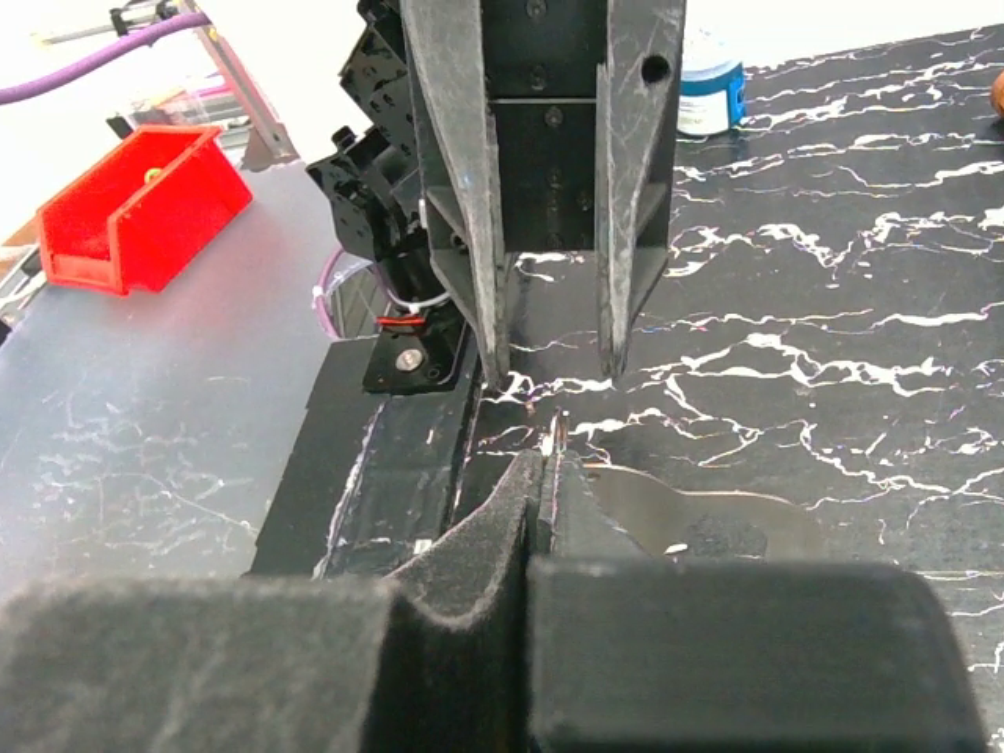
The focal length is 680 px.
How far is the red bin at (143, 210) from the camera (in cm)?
63.1
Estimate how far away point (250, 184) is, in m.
0.729
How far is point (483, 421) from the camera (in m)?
0.440
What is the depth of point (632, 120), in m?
0.174
